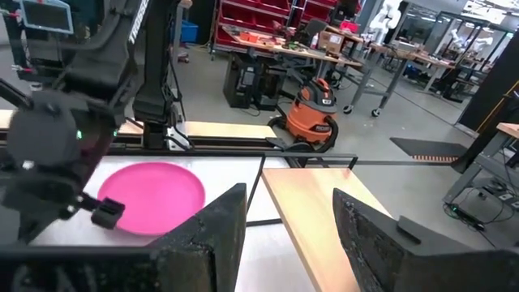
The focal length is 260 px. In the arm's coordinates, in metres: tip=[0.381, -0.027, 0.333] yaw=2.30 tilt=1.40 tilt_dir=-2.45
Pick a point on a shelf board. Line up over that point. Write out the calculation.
Shelf board: at (312, 215)
Where the gripper would land: below the picture
Error right in the picture ≈ 0.114 m
Error up in the picture ≈ 0.200 m
Picture right, in the arm's axes = (cos(yaw), sin(yaw)) = (cos(2.30), sin(2.30)) = (-0.666, 0.746)
Picture up, in the arm's axes = (-sin(yaw), cos(yaw)) = (-0.746, -0.666)
Move = error right * picture right + error up * picture up = 0.114 * (-0.666, 0.746) + 0.200 * (-0.746, -0.666) = (-0.225, -0.048) m
Target = tip + move = (0.381, -0.027) + (-0.225, -0.048) = (0.156, -0.075) m
Distance to move = sqrt((-0.225)^2 + (-0.048)^2) = 0.230 m
Lined up before the move (within 0.02 m)? 0.230 >= 0.02, so no
